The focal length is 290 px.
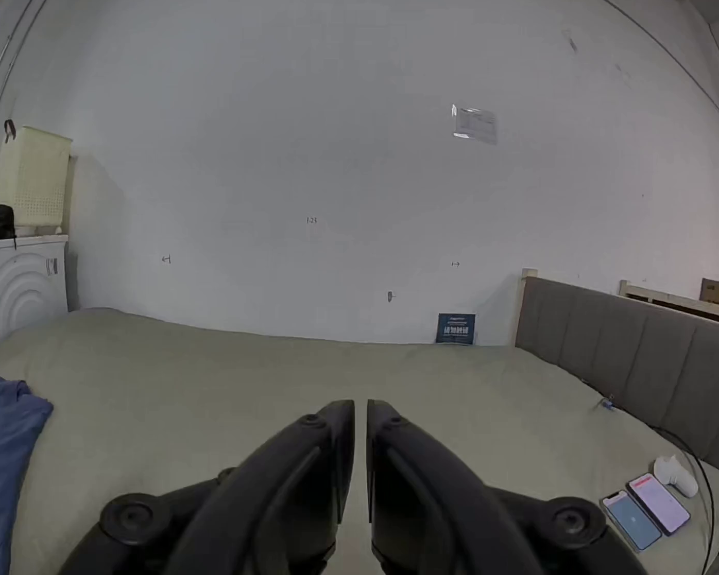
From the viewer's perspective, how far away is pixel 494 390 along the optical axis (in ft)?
2.403

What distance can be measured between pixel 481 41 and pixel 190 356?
6.044 ft

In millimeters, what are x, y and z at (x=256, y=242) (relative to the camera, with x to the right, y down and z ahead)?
(-410, -177, 1104)

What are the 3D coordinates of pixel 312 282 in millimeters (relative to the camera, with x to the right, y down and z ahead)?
(-184, -20, 1147)

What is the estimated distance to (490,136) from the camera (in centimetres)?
110.8

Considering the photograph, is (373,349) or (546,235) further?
(546,235)

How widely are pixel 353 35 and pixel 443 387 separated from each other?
144.5cm

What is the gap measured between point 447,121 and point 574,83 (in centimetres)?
95.8

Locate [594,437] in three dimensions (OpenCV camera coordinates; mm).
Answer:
(521, 343, 459)

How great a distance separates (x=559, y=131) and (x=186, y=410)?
185.3 centimetres

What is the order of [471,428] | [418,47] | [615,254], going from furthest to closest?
[615,254], [418,47], [471,428]

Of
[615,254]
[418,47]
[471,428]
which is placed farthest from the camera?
[615,254]

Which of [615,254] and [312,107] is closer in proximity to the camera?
[312,107]

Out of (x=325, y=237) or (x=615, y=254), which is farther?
(x=615, y=254)

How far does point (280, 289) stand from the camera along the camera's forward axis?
1.140m

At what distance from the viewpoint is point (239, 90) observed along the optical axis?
0.990m

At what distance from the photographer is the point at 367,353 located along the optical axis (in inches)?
39.65

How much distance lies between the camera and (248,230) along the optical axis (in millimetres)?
1094

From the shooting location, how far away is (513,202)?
45.74 inches

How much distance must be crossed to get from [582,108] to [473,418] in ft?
5.589

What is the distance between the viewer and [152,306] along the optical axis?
3.617ft

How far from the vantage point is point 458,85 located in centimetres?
106.0

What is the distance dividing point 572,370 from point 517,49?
1.548 metres
